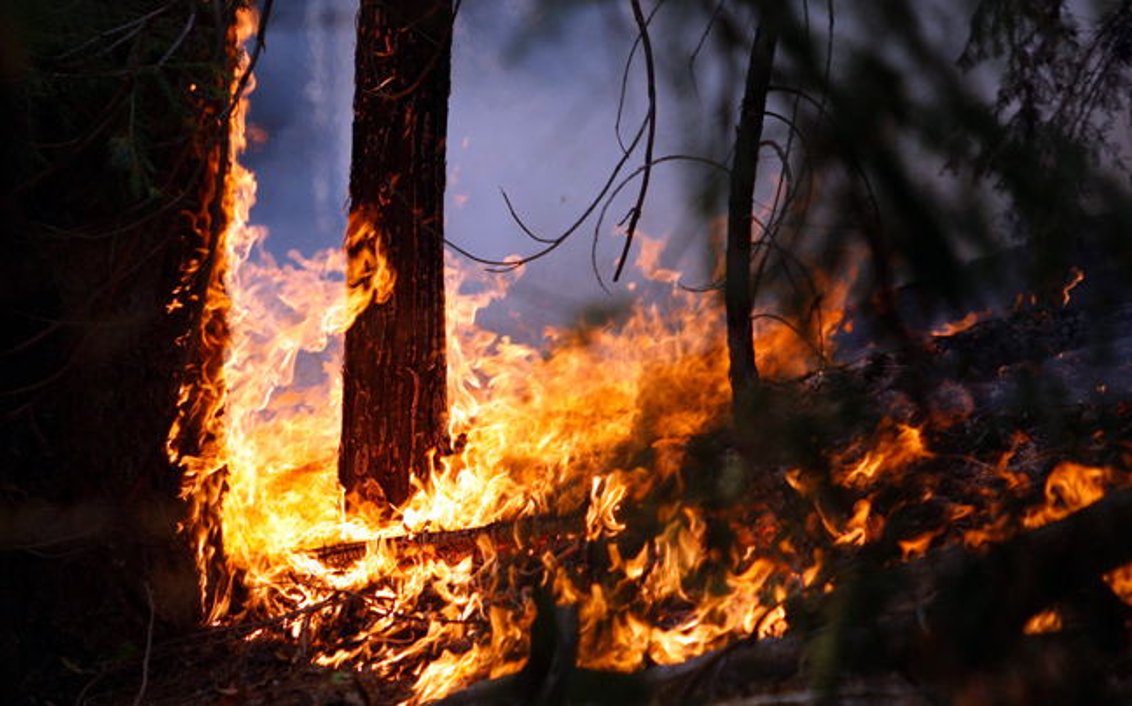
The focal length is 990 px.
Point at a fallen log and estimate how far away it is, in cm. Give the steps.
Pixel: (460, 537)
Opposite edges: (303, 551), (582, 523)
Span in the image = √((582 − 303)² + (551 − 523)²) = 280 px
True span ≈ 90.0 cm
Distance = focal length × true span / span in the image = 990 × 90.0 / 280 = 318.2 cm
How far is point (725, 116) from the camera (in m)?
1.813
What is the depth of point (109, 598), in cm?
265.3
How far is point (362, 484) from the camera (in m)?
3.563
